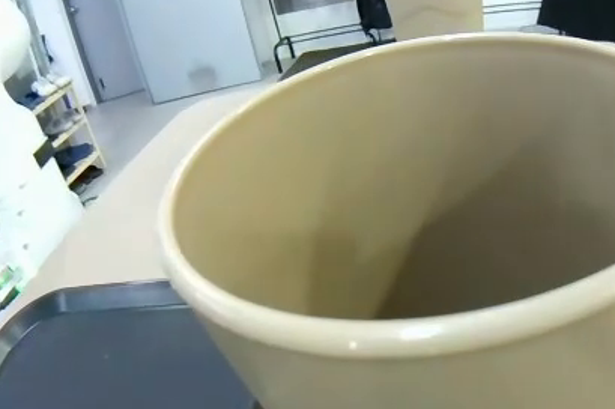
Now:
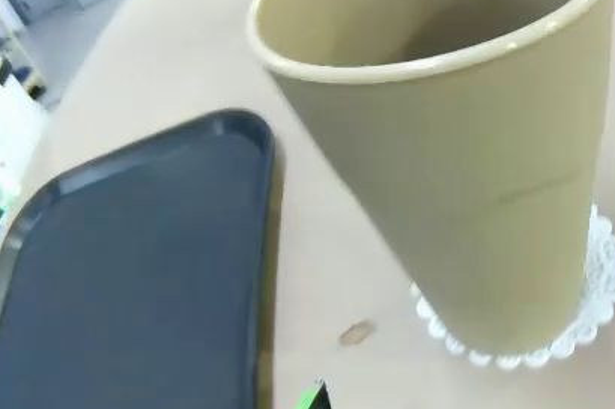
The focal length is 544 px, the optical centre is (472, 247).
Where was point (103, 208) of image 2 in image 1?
[96, 343]
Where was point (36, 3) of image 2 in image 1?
[112, 85]
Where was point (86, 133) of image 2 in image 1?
[102, 251]
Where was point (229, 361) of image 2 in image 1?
out of view
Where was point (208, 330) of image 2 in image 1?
out of view
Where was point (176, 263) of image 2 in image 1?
out of view
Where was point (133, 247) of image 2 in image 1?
[115, 399]
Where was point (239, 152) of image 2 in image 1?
hidden
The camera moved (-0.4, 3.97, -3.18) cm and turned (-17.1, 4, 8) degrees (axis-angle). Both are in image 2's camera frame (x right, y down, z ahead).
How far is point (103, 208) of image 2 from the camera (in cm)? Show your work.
In image 1: (96, 343)
Lens distortion: too large to triangulate
Depth: about 32.7 cm
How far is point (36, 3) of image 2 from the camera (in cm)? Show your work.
In image 1: (112, 85)
Lens distortion: too large to triangulate
Depth: about 322.7 cm
